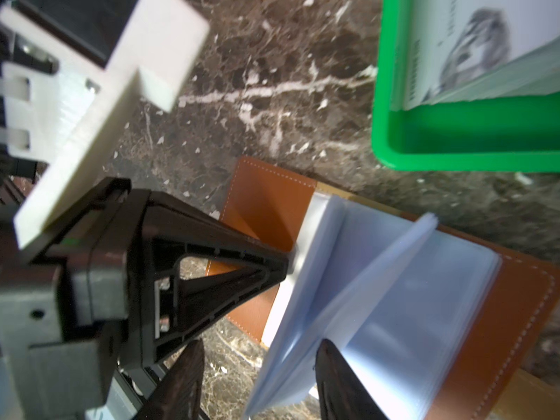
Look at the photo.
Estimate the distance from the camera to the point at column 379, row 294.
Answer: Around 12.2 cm.
Which of the point at column 533, row 299 and the point at column 13, row 241 is at the greater distance from the camera?
Answer: The point at column 533, row 299 is the farther one.
Next, the distance between the point at column 193, row 104 and the point at column 203, row 246.
Answer: It's about 13.2 cm.
Compute the depth of the point at column 203, row 246 in camera coordinates.
Answer: It's about 10.0 cm away.
